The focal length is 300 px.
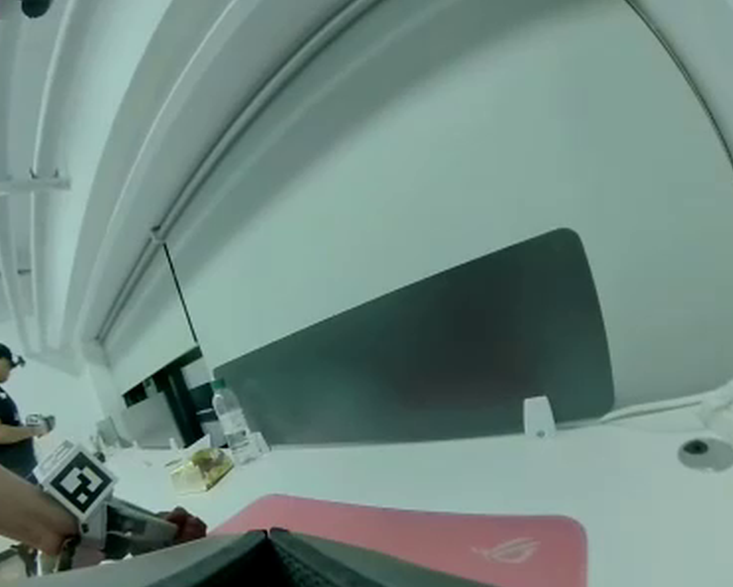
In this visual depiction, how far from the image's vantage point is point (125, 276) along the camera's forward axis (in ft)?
4.753

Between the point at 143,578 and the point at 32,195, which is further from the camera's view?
the point at 32,195

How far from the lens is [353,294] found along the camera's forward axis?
821 mm

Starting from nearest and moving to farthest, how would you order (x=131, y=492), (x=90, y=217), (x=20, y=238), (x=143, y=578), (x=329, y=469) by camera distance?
(x=143, y=578) < (x=329, y=469) < (x=131, y=492) < (x=90, y=217) < (x=20, y=238)

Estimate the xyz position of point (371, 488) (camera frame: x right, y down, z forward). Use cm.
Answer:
(2.0, 26.5, 36.7)

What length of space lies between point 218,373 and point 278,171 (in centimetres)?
62.6

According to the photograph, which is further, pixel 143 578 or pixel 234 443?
pixel 234 443

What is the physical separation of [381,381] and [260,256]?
656 mm

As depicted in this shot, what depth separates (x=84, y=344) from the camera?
74.19 inches

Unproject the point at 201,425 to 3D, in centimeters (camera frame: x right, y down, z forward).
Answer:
(-111.1, 87.9, 169.8)

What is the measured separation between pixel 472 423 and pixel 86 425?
333.5cm

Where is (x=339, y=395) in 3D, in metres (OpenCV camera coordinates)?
(-0.044, 0.185, 0.533)

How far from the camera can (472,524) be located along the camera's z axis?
0.247 meters

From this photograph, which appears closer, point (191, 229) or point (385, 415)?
point (385, 415)

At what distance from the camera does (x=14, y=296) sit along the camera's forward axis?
43.91 inches

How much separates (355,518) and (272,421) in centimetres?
38.4

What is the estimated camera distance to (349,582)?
56 mm

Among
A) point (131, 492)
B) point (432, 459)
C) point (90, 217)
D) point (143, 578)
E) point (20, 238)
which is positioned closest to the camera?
point (143, 578)

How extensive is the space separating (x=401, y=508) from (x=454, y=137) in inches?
27.86

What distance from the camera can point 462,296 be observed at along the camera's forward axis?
42.8 centimetres

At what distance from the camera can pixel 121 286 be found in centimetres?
150.6

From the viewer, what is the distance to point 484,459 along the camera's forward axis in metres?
0.370

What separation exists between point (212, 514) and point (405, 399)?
1.252ft
